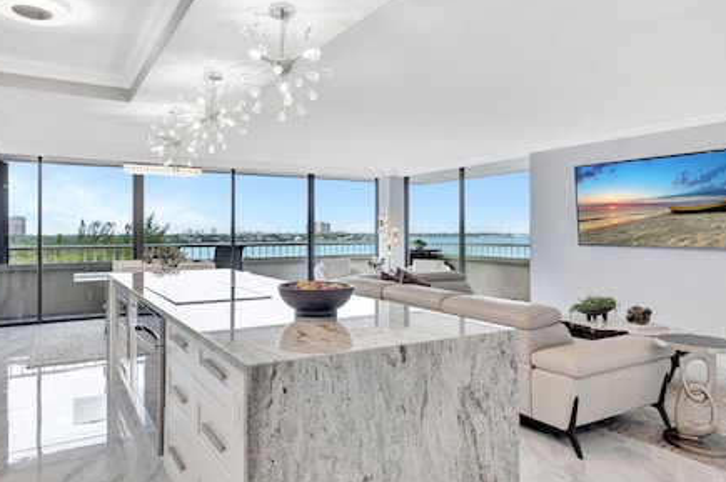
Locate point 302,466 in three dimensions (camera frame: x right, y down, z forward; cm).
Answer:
(-19, 68, 152)

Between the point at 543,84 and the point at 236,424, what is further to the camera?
the point at 543,84

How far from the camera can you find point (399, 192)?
32.0ft

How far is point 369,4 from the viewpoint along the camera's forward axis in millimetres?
2283

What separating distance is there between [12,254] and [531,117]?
272 inches

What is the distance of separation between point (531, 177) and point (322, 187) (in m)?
3.85

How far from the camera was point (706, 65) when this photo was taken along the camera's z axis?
139 inches

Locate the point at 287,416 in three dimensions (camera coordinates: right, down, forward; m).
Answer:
(-0.23, 0.52, 1.50)

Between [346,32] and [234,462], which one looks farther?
[346,32]

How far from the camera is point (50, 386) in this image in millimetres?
3927

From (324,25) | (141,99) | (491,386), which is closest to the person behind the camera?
(491,386)

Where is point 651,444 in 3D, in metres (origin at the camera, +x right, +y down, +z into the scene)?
(1.69, 1.19, 3.14)

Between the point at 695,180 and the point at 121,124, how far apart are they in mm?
5802

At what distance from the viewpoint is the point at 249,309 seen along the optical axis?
7.78 ft

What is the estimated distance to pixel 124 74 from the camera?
370 centimetres

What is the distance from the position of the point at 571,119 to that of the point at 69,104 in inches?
185

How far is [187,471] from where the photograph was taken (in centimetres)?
209

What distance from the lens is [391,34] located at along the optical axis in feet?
9.32

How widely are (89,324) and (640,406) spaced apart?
631cm

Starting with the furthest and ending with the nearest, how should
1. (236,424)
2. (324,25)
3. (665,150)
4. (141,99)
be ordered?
1. (665,150)
2. (141,99)
3. (324,25)
4. (236,424)

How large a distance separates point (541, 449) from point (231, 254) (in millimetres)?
6278

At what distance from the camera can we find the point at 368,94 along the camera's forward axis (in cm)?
408

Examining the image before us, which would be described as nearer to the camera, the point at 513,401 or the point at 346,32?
the point at 513,401
